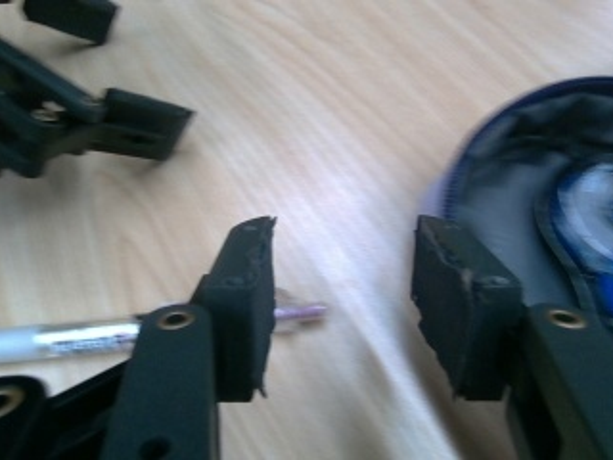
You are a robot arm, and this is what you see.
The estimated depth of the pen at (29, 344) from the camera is 137 mm.
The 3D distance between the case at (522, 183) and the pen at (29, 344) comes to 181 mm.
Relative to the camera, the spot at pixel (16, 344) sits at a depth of 137 mm.
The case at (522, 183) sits 152 mm from the camera.
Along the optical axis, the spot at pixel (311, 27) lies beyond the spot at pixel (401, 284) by 76 mm.
